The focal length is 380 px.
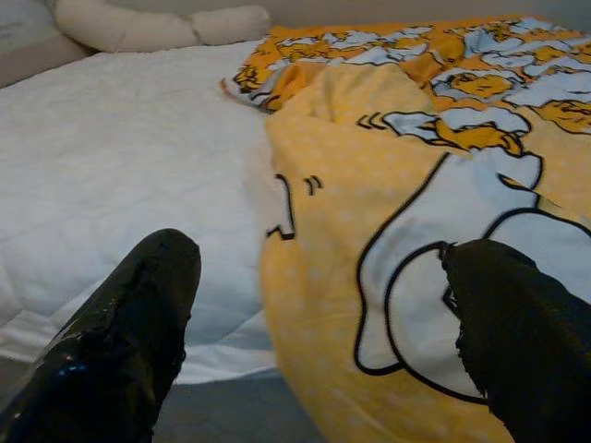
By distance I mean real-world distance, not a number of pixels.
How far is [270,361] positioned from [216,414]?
0.415 feet

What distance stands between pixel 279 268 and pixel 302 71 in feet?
1.32

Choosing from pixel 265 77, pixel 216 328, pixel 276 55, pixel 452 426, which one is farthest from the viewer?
pixel 276 55

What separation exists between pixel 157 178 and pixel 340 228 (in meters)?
0.32

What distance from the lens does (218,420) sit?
0.44 m

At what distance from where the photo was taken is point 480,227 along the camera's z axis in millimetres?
319

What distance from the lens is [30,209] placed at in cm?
51.1

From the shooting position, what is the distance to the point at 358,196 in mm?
355

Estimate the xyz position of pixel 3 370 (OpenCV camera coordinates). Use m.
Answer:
(-0.343, 0.181, 0.435)

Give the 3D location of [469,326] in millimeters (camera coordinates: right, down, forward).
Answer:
(42, 27, 90)

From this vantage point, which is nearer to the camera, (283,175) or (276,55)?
(283,175)

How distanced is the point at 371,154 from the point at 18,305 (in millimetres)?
435

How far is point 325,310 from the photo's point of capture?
0.34 meters

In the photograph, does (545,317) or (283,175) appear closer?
(545,317)

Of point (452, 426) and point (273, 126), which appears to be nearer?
point (452, 426)

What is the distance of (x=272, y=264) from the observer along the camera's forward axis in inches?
14.27

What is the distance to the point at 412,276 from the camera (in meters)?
0.32

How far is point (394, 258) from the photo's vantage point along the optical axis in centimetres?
32.4

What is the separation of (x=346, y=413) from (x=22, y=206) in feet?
1.66

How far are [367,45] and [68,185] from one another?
0.84 m

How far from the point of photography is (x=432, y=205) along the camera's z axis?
13.40 inches

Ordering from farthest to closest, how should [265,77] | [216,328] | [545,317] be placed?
[265,77]
[216,328]
[545,317]

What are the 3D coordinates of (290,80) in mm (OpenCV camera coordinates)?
(-12, -235, 651)
